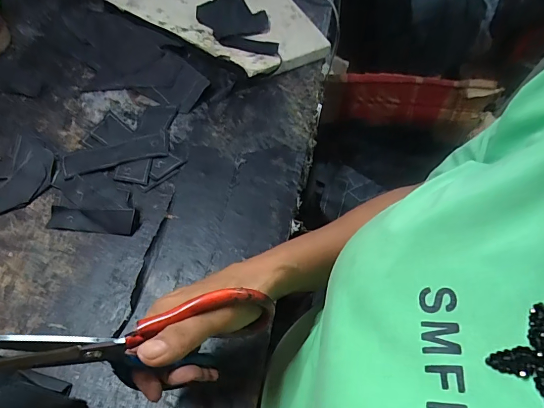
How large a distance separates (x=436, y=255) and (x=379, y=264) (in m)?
0.029

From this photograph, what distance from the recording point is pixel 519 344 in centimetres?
16.3

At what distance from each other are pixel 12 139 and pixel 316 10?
1.740 ft

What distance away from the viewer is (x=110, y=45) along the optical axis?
59.3 centimetres

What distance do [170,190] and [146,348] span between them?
0.287 metres

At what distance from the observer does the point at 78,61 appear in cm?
59.0

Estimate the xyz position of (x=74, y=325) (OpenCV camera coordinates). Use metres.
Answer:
(-0.206, 0.127, 0.353)

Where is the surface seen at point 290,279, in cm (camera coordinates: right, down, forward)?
(1.3, 5.9, 28.6)

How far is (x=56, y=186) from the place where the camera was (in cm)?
45.1

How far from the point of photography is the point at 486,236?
19.2 centimetres

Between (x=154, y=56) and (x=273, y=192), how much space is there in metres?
0.300

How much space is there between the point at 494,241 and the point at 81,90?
577 mm

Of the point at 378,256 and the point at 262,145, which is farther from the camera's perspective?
the point at 262,145

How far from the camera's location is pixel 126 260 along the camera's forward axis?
0.399 meters

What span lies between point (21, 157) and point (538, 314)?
0.546 metres

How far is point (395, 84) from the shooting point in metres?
0.719

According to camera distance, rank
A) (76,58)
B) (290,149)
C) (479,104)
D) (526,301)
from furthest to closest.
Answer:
(479,104) > (76,58) > (290,149) > (526,301)

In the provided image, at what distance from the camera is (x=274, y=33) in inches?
23.88

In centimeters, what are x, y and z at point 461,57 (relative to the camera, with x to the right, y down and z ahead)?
(60.2, -46.7, 135.2)

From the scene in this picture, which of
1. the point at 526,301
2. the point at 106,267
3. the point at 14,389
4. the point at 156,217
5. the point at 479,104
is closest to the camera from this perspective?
the point at 526,301

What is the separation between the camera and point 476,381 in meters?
0.162

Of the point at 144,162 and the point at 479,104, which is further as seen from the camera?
the point at 479,104

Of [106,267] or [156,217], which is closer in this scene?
[106,267]
